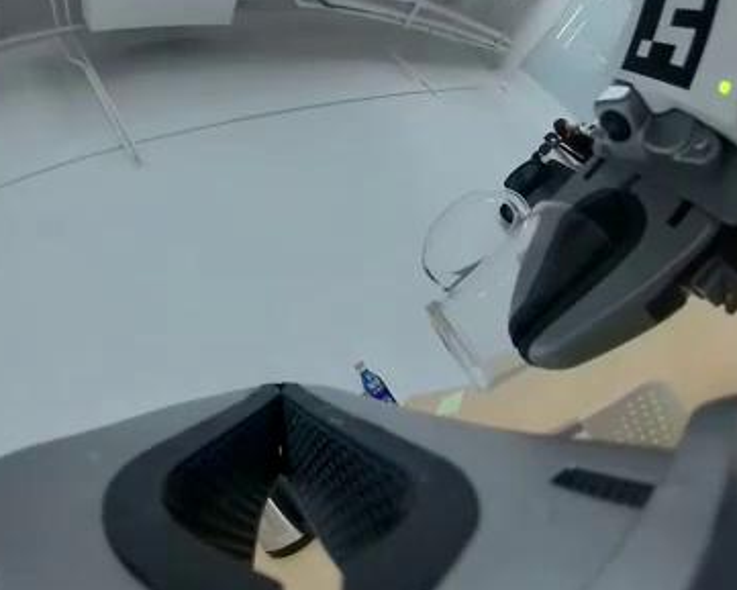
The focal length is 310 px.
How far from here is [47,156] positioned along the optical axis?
61.4 cm

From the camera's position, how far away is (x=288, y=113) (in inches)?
51.06

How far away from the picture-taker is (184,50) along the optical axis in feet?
3.688

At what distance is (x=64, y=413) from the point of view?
0.505 meters

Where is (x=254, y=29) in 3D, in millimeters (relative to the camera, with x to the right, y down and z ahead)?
(-653, -1782, 1499)

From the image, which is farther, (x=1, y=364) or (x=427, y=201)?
(x=427, y=201)

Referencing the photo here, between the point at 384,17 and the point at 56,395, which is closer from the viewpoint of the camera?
the point at 56,395

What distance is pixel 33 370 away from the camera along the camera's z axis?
1.579ft

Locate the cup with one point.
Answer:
(468,272)

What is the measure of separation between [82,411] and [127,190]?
70.4cm

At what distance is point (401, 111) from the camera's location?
1829 millimetres

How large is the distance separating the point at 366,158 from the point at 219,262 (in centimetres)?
92.9

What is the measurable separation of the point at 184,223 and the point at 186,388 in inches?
20.39

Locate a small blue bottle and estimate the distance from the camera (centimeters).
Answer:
[372,382], 89.3 centimeters

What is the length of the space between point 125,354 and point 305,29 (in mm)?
2492

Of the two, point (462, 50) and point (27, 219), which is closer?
point (27, 219)

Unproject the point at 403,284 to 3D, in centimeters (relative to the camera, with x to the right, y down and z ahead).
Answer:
(13.3, -3.8, 123.0)

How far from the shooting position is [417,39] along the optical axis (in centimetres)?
286.6

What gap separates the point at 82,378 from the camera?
0.556 metres
